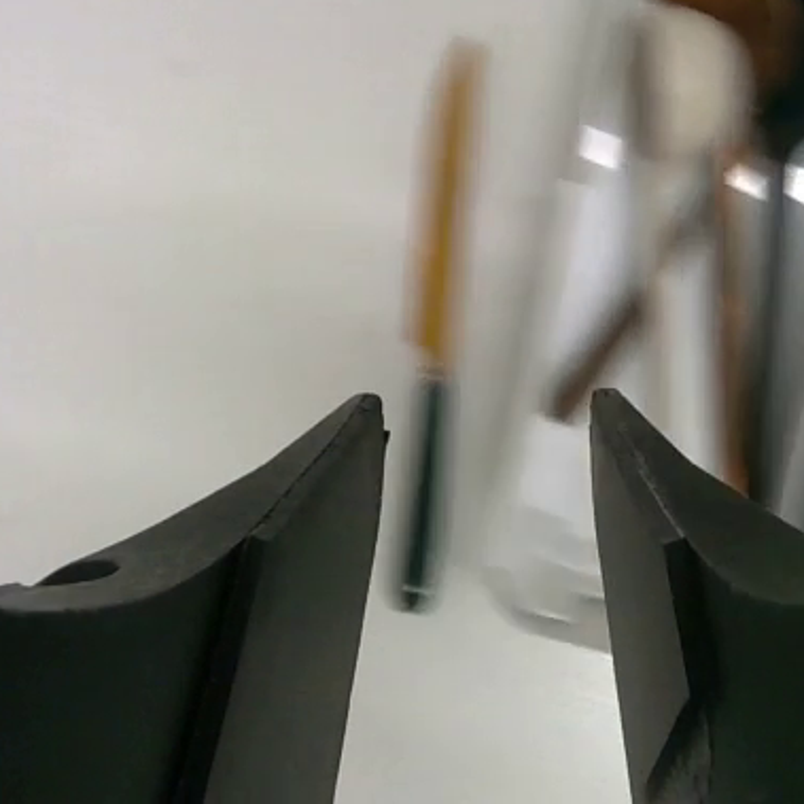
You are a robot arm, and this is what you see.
(1) Would the NumPy slice img[:, :img.shape[1] // 2] include the part of the tray located at (567, 274)? Answer in JSON.
Solution: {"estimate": "no"}
(2) Suppose a camera move to centre the tray located at (567, 274) is too large. Which side of centre will the tray located at (567, 274) end up on, left or right? Answer in JSON.
Solution: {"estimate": "left"}
